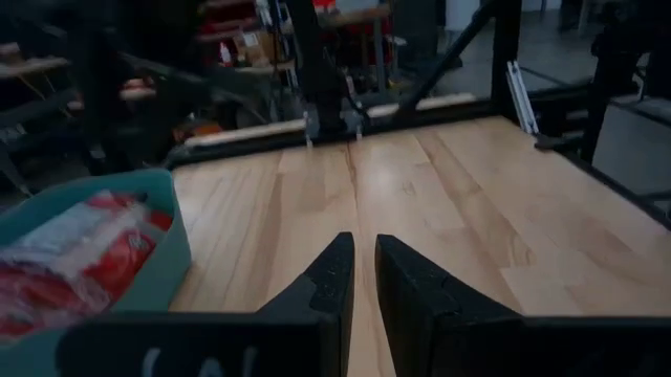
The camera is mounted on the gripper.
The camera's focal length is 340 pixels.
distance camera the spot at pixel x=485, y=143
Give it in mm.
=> Around 629 millimeters.
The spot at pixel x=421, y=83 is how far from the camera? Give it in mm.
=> 735 millimeters from the camera.
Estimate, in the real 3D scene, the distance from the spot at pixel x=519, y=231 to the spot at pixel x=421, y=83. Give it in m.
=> Around 0.434 meters, point to point.
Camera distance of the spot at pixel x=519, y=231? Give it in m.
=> About 0.410 meters from the camera.
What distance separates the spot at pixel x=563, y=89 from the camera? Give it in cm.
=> Approximately 73.1 centimeters.
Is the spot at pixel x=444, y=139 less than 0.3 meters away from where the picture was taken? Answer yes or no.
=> No.
